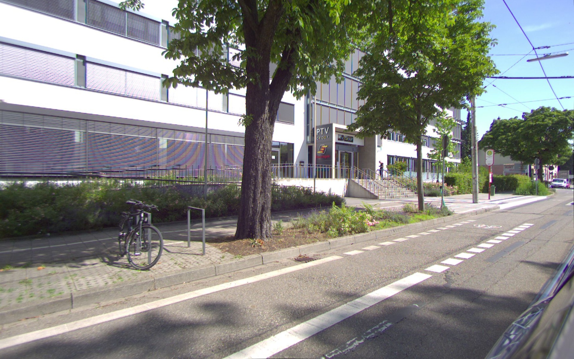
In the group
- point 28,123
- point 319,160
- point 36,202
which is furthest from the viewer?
point 319,160

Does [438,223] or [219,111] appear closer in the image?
[219,111]

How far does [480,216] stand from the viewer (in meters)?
12.7

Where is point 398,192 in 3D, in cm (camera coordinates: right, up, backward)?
(871, -119, -2242)

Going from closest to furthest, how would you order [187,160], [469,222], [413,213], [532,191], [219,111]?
[219,111], [469,222], [413,213], [187,160], [532,191]

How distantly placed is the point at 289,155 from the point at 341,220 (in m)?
15.7

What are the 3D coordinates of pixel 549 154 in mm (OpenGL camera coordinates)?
(31140, 2441, -34639)

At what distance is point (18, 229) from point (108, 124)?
9.34m

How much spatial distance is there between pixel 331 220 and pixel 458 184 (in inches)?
908

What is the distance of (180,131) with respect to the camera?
17761 mm

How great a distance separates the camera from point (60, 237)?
720 centimetres

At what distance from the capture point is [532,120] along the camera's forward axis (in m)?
30.4

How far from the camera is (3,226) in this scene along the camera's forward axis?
284 inches

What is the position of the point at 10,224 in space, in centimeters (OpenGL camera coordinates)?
(-682, -117, -741)

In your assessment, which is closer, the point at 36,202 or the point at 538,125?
the point at 36,202

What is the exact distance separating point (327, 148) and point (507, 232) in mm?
15131

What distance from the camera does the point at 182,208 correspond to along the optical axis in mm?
9836

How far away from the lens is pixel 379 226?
915 centimetres

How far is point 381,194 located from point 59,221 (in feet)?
60.0

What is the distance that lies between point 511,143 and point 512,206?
2140cm

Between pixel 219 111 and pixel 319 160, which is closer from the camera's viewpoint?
pixel 219 111

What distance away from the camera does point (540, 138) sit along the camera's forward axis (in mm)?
34627

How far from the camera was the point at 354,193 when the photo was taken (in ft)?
68.9
